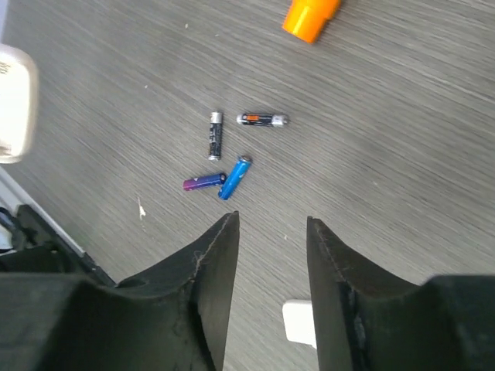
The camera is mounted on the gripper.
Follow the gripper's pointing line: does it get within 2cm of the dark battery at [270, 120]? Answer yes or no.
No

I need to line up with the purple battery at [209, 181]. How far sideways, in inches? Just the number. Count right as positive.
-2.3

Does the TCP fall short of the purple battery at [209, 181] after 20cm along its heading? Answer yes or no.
No

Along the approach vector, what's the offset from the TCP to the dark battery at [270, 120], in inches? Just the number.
5.0

